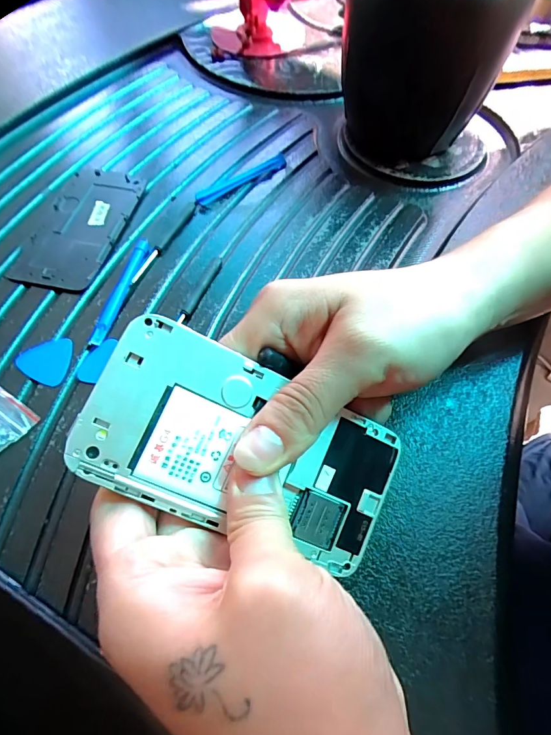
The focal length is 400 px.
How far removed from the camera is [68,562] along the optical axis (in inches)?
7.41

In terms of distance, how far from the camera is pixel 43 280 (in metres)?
0.264

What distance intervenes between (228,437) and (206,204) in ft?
0.720

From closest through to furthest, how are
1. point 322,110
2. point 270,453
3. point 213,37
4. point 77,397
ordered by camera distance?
point 270,453
point 77,397
point 322,110
point 213,37

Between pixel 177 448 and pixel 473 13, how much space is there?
0.310 metres

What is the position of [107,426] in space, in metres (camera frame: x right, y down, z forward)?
(-0.057, 0.020, 0.137)

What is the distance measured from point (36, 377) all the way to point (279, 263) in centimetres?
16.5

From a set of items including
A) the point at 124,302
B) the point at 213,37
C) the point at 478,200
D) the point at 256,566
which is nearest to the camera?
the point at 256,566

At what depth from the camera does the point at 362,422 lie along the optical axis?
0.163 meters

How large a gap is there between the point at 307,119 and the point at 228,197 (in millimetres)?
125

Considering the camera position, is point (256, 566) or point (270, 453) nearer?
point (256, 566)

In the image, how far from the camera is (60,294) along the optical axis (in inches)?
10.31

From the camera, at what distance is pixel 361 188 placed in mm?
318

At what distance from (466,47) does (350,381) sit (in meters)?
0.266

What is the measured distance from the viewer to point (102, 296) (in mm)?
262

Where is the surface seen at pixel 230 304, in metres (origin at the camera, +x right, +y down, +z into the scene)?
(-0.029, -0.040, 0.260)

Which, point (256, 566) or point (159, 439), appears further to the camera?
point (159, 439)

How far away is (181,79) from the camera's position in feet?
1.318

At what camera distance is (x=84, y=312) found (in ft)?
0.839

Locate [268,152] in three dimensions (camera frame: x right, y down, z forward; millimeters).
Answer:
(-6, -179, 342)

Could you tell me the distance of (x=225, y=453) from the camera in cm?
14.6

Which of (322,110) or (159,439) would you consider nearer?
(159,439)

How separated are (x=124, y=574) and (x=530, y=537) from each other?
28.4 cm
